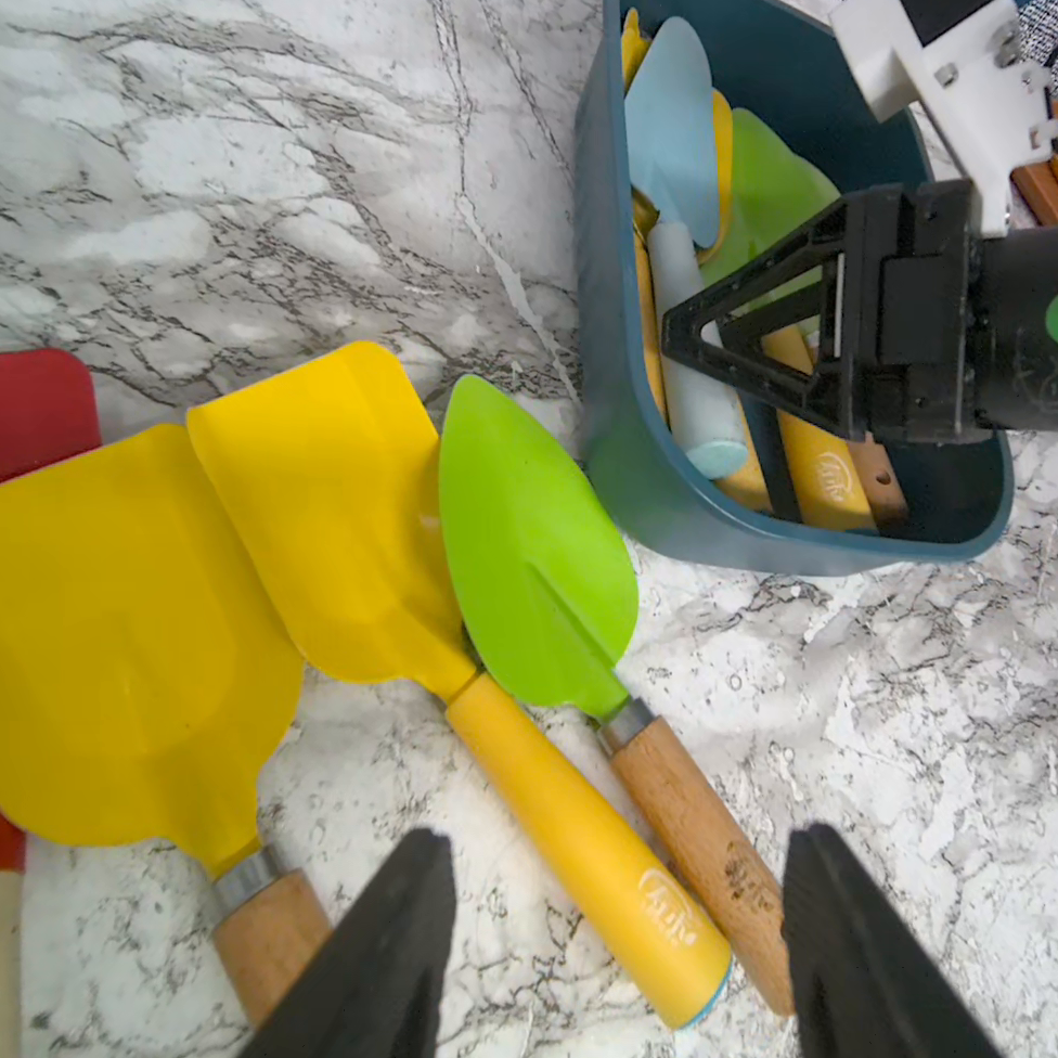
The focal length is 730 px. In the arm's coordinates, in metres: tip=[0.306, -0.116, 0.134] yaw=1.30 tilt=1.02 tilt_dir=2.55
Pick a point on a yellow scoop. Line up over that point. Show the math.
Yellow scoop: at (82, 613)
Going straight down, the gripper lands at: (400, 851)
Gap right in the picture ≈ -0.082 m
Gap up in the picture ≈ 0.047 m
Picture right, in the arm's axes = (cos(yaw), sin(yaw)) = (cos(1.30), sin(1.30)) = (0.267, 0.964)
Picture up, in the arm's axes = (-sin(yaw), cos(yaw)) = (-0.964, 0.267)
Move = gap right * picture right + gap up * picture up = -0.082 * (0.267, 0.964) + 0.047 * (-0.964, 0.267) = (-0.067, -0.066) m
Goal = tip + move = (0.306, -0.116) + (-0.067, -0.066) = (0.239, -0.182) m
Length of the move = sqrt((-0.067)^2 + (-0.066)^2) = 0.094 m
Already lined up (within 0.02 m)? 0.094 >= 0.02, so no
